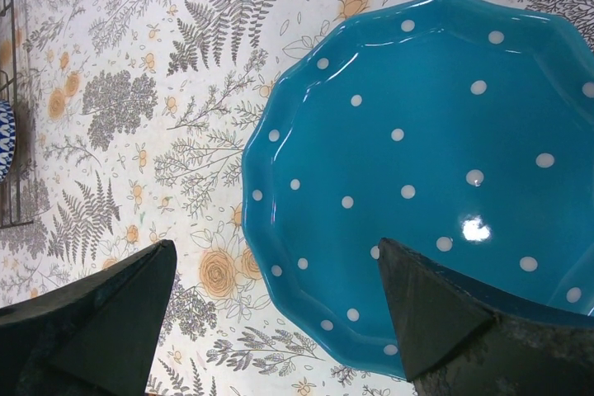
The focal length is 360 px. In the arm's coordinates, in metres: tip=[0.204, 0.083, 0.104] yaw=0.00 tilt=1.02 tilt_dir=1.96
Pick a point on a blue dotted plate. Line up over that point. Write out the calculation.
Blue dotted plate: pixel (436, 148)
Where the gripper would land: (344, 236)
Offset right in the picture ≈ 0.052 m
Offset up in the picture ≈ 0.047 m
Picture right, in the arm's axes = (cos(yaw), sin(yaw)) = (cos(0.00), sin(0.00)) = (1.000, 0.000)
Picture up, in the arm's axes = (-sin(yaw), cos(yaw)) = (0.000, 1.000)
Move = offset right · picture right + offset up · picture up = 0.052 · (1.000, 0.000) + 0.047 · (0.000, 1.000) = (0.052, 0.047) m
Goal = tip + move = (0.204, 0.083) + (0.052, 0.047) = (0.256, 0.130) m
Distance to move = √(0.052² + 0.047²) = 0.070 m
Lined up to begin with (within 0.02 m)? 0.070 ≥ 0.02, so no
